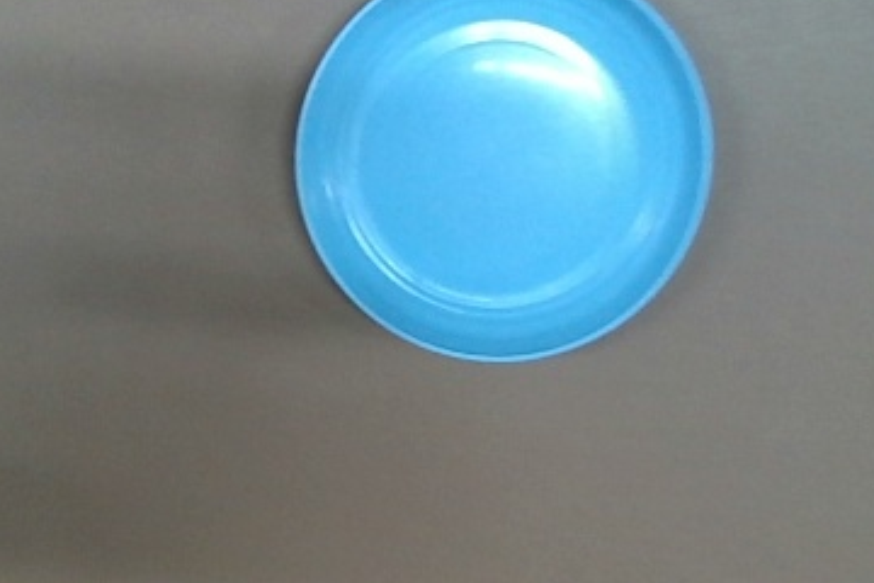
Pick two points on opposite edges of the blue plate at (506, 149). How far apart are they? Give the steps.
Actual size ≈ 19.6 cm
Edge pixels: (297, 156), (710, 156)
Size in pixels = 710 − 297 = 413 px
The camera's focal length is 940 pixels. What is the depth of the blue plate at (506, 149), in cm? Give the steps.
Depth = focal length × actual size / size in pixels = 940 × 19.6 / 413 = 44.6 cm
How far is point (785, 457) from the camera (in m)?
0.501
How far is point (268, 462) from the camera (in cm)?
53.6
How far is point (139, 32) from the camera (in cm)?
47.4
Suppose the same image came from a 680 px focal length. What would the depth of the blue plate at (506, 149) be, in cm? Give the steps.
Depth = focal length × actual size / size in pixels = 680 × 19.6 / 413 = 32.3 cm
